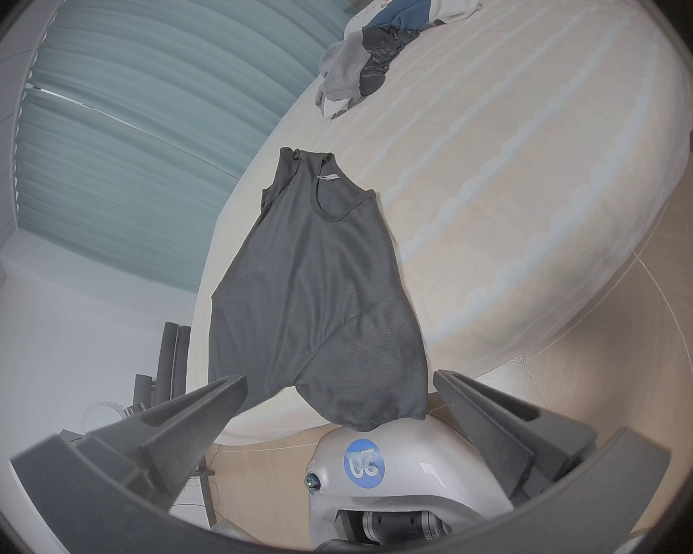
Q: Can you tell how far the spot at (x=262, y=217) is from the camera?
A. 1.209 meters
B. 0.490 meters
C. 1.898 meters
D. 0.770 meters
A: B.
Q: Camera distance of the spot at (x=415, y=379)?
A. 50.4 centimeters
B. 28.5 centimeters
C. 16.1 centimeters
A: C.
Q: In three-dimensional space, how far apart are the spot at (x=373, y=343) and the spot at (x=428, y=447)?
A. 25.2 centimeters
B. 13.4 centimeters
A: A.
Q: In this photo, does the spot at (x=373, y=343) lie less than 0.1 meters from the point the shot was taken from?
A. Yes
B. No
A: B.
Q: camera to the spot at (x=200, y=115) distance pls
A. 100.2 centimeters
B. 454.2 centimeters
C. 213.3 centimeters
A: A.
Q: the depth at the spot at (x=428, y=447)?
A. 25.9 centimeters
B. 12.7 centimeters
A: A.
